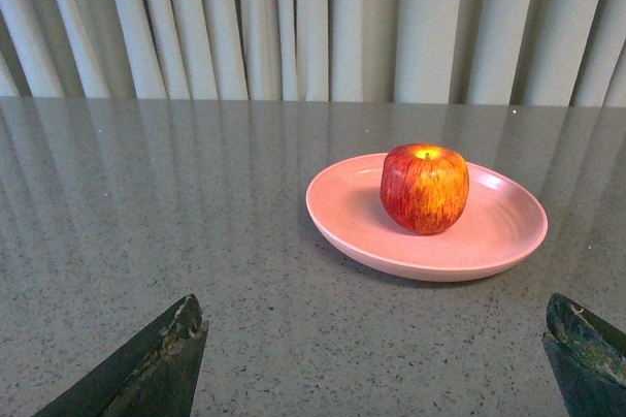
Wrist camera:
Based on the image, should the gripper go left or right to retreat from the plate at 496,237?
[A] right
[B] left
[B] left

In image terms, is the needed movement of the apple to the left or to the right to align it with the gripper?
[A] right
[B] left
[B] left

